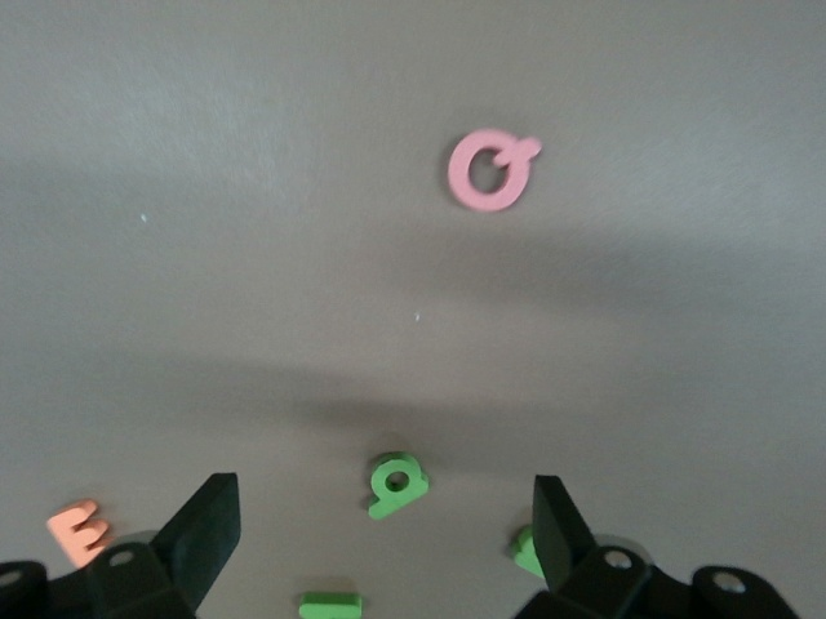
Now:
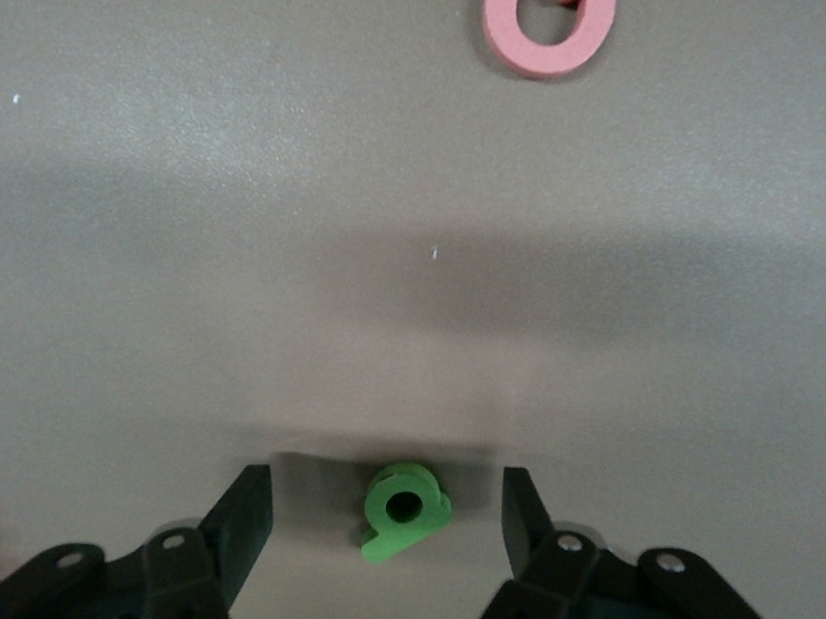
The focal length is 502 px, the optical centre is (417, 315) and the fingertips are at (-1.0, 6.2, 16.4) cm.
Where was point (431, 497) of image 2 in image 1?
[415, 474]
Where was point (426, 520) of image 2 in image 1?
[412, 490]
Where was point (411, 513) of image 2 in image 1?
[402, 485]
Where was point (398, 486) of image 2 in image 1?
[393, 468]
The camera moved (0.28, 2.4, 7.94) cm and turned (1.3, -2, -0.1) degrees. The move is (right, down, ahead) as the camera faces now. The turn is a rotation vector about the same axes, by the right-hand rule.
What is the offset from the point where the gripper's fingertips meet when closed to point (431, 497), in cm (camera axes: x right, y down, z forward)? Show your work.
Match in image 1: (415, 474)
Lens distortion: small, but the shift is too small to rely on once the turn is undone
Depth by eye ≈ 15.6 cm
Right of the camera = (x − centre x) × depth ÷ focal length = (431 − 417) × 15.6 ÷ 502 = 0.4 cm
Down from the camera = (y − centre y) × depth ÷ focal length = (497 − 315) × 15.6 ÷ 502 = 5.7 cm
From the fingertips = (right, down, depth) − fingertips = (0.4, 5.7, 15.6) − (-1.0, 6.2, 16.4) = (1.4, -0.5, -0.8) cm
Between the fingers? yes
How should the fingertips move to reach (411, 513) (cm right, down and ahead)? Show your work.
Match in image 1: (402, 485)
Lens distortion: small
Without the rotation = (402, 485) rotated by (-1.3, 2, 0.1) degrees = (419, 498)
Parallax in y = 498 − 513 = -15 px
Pixels from centre = 498 − 315 = 183 px
Depth = (focal length × move down − pixels from centre × move ahead) ÷ parallax = (502 × 2.4 − 183 × 7.94) ÷ (-15) = (1204.8 − 1453.02) ÷ (-15) = -248.22 ÷ (-15) = 16.5 cm
Right of the camera = (x − centre x) × depth ÷ focal length = (411 − 417) × 16.5 ÷ 502 = -0.2 cm
Down from the camera = (y − centre y) × depth ÷ focal length = (513 − 315) × 16.5 ÷ 502 = 6.5 cm
From the fingertips = (right, down, depth) − fingertips = (-0.2, 6.5, 16.5) − (-1.0, 6.2, 16.4) = (0.8, 0.3, 0.1) cm
Between the fingers? yes
